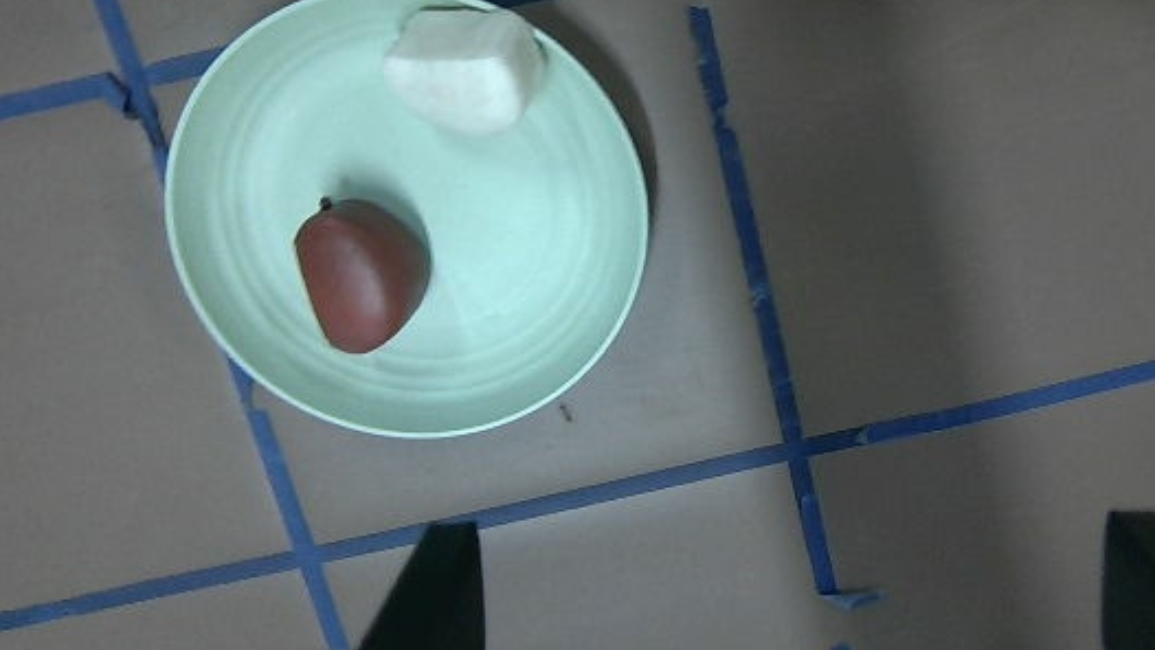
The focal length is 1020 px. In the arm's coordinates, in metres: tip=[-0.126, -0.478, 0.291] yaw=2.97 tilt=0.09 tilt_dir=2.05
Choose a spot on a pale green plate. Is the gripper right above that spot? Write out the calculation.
Pale green plate: pixel (528, 211)
Where the gripper would land: (699, 184)
Offset right in the image ≈ -0.076 m
Offset up in the image ≈ -0.008 m
Image right, in the arm's axes = (cos(yaw), sin(yaw)) = (cos(2.97), sin(2.97)) = (-0.985, 0.171)
Image up, in the arm's axes = (-sin(yaw), cos(yaw)) = (-0.171, -0.985)
Move = offset right × image right + offset up × image up = -0.076 × (-0.985, 0.171) + (-0.008) × (-0.171, -0.985) = (0.076, -0.005) m
Target = tip + move = (-0.126, -0.478) + (0.076, -0.005) = (-0.050, -0.483) m
Distance to move = √(0.076² + (-0.005)²) = 0.076 m
Lined up (within 0.02 m)? 0.076 ≥ 0.02, so no
